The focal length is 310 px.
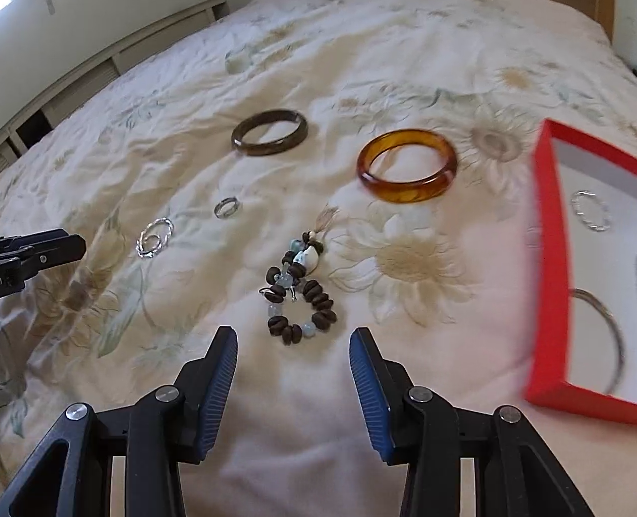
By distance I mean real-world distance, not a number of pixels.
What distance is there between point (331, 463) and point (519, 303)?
133 millimetres

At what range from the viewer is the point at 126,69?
117.3cm

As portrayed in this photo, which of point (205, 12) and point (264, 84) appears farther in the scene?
point (205, 12)

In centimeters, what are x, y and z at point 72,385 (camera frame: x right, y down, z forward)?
(-16.8, 9.0, 15.3)

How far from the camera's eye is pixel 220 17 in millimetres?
1568

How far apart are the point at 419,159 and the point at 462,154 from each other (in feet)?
0.134

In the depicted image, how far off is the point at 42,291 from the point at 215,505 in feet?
0.769

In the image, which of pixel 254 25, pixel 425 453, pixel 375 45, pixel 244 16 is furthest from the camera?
pixel 244 16

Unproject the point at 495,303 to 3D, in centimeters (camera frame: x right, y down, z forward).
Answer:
(10.2, 2.6, 15.7)

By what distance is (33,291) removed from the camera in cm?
19.2

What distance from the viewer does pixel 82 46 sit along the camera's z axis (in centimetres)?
87.9

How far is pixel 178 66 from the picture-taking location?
58.3cm

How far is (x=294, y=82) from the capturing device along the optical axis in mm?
326

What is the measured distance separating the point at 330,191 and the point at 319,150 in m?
0.055

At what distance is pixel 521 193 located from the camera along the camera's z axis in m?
0.195

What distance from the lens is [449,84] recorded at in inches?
12.03

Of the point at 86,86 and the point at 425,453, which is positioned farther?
the point at 86,86
